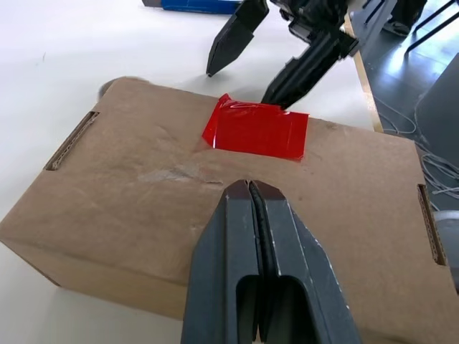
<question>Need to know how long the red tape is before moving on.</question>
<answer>~4.4 centimetres.</answer>
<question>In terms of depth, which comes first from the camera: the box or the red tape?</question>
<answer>The box.</answer>
